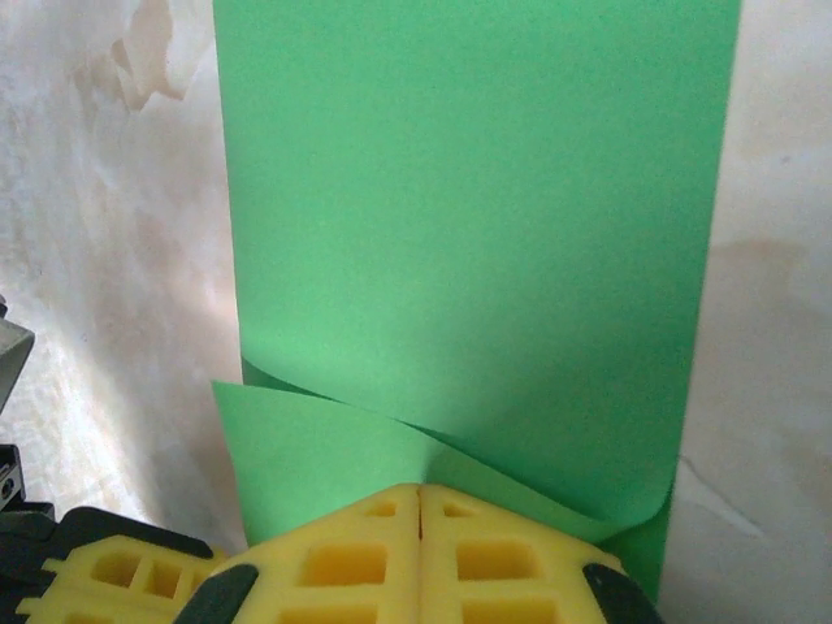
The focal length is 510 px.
displacement to the green sheet at (472, 182), fingertip origin, gripper axes
right by 0.3 inches, up by 2.2 inches, forward by 0.4 inches

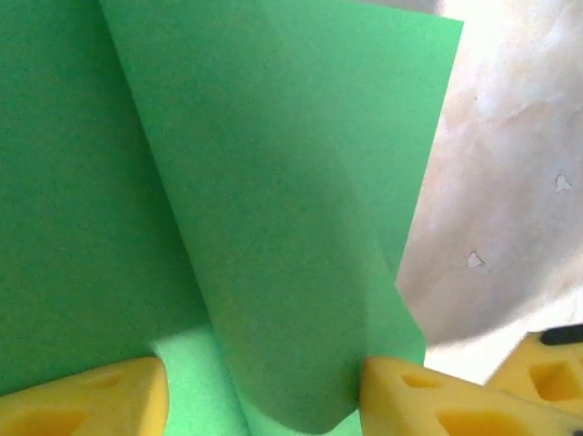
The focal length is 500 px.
displacement to the green sheet at (283, 119), fingertip origin, gripper axes
right by 0.1 inches, up by 2.0 inches, forward by 0.0 inches

